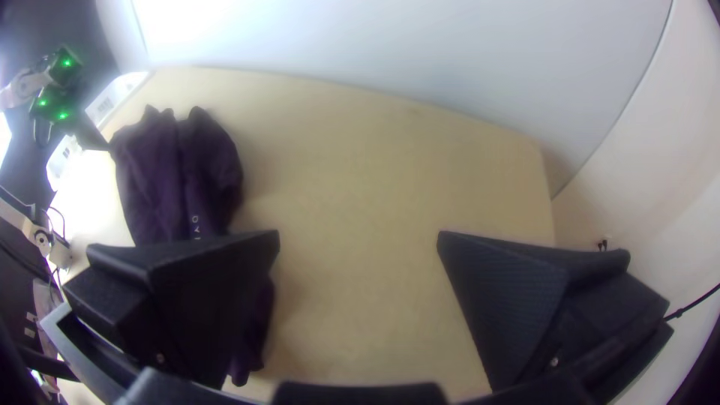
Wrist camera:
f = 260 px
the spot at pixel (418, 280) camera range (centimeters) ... 32.2
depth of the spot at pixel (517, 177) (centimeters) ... 43.4
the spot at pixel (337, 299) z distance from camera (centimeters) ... 30.3
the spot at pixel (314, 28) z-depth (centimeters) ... 57.6
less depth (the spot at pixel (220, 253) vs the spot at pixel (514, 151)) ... spot at pixel (220, 253)
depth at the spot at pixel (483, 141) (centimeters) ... 48.7
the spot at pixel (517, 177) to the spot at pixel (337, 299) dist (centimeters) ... 39.0
